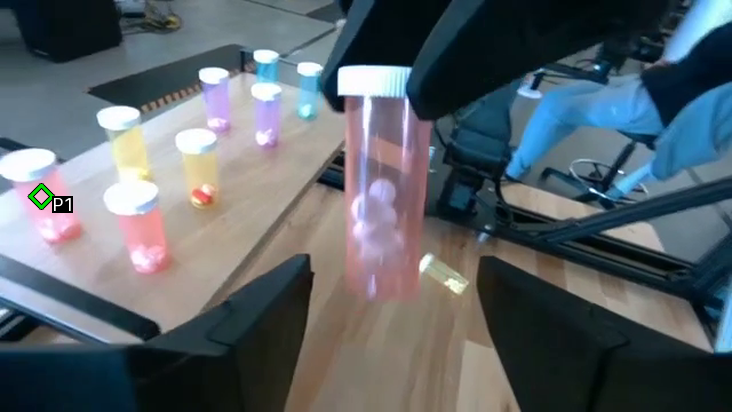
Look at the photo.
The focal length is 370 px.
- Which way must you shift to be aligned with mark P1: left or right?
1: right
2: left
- 2
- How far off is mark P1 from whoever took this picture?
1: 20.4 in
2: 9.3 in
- 2
